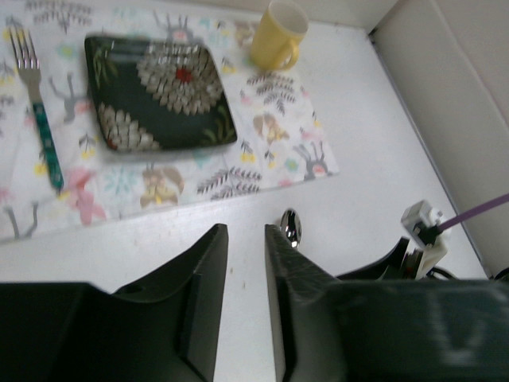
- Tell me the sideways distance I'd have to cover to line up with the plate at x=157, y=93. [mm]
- 142 mm left
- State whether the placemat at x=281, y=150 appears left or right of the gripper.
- right
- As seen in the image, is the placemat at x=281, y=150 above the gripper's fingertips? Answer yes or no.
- yes
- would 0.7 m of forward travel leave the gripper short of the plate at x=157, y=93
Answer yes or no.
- no
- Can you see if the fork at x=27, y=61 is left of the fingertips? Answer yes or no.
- yes
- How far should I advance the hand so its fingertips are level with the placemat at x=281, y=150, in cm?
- 32.1 cm
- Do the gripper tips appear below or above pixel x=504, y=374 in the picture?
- above
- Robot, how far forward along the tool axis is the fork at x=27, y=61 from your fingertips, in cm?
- 30.9 cm
